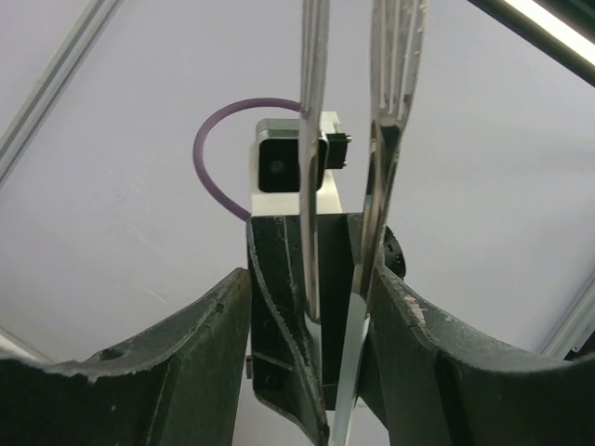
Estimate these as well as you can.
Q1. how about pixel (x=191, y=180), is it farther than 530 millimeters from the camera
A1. yes

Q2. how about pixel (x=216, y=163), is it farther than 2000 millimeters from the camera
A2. no

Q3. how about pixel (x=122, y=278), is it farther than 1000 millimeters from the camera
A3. no

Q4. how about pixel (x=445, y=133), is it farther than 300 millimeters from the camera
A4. yes

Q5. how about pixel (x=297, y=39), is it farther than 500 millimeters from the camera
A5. yes

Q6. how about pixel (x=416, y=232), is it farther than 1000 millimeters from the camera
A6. no

